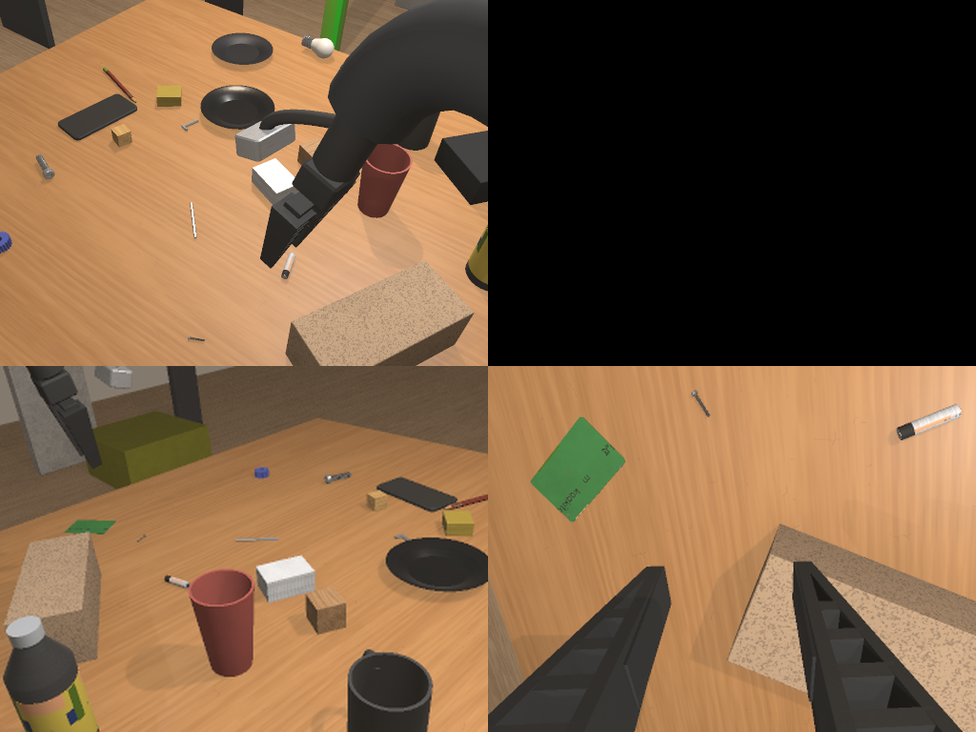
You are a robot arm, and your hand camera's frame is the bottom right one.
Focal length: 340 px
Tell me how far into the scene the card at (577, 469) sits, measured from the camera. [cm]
32.4 cm
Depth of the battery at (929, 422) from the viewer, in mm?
236 mm
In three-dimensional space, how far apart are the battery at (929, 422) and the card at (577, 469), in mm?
300 mm
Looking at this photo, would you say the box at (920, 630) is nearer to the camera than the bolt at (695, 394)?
yes
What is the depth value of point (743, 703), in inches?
14.6 in
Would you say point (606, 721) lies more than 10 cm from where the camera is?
no
